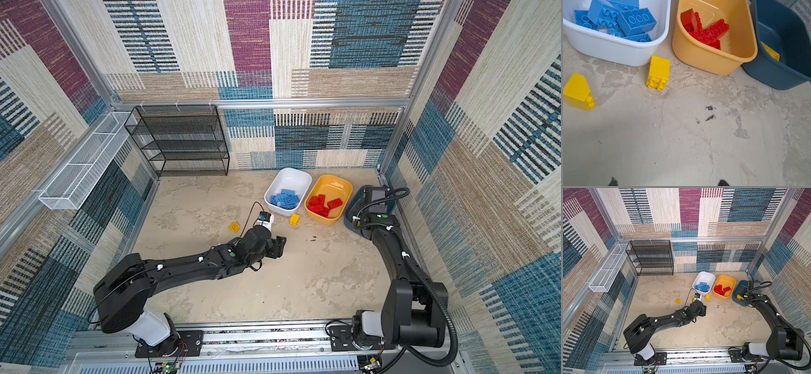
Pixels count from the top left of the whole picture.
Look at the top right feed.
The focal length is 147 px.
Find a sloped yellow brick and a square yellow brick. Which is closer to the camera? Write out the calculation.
Sloped yellow brick: at (577, 93), depth ≈ 18.3 cm
Square yellow brick: at (658, 72), depth ≈ 23.2 cm
Compare the depths: 18.3 < 23.2
Closer: sloped yellow brick
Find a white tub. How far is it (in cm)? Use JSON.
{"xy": [607, 48], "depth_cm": 21.0}
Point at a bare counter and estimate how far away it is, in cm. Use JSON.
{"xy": [670, 139], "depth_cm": 22.8}
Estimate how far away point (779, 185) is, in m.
0.252
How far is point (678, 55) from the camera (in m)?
0.284
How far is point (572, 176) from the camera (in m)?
0.174
